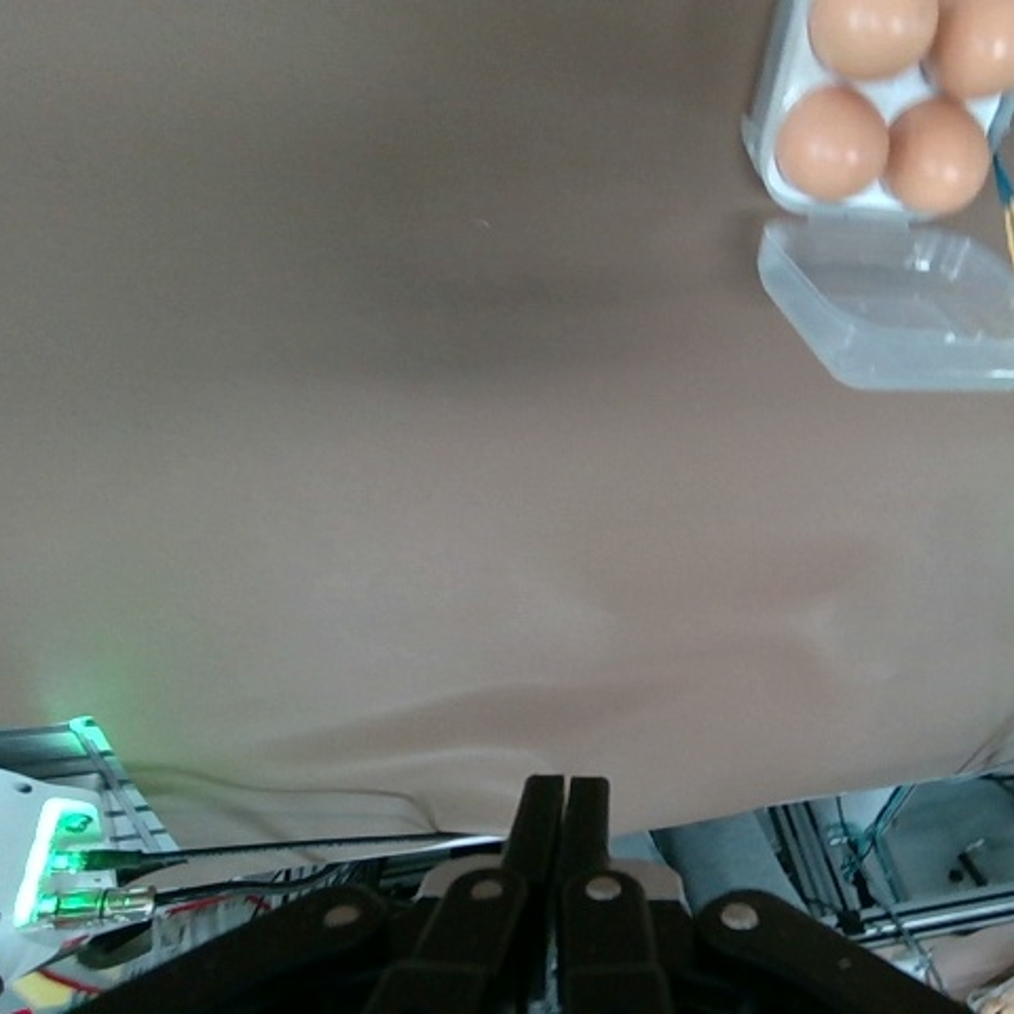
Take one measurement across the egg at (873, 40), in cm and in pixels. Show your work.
True size ≈ 4.2 cm
Opposite edges: (812, 40), (932, 40)
Apparent size = 932 − 812 = 120 px
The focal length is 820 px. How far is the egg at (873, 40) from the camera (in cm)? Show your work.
Depth = focal length × true size / apparent size = 820 × 4.2 / 120 = 28.7 cm
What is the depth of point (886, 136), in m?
0.322
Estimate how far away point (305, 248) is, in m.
0.348
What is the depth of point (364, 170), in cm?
33.2
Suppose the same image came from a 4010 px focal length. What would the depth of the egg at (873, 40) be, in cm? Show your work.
Depth = focal length × true size / apparent size = 4010 × 4.2 / 120 = 140.3 cm
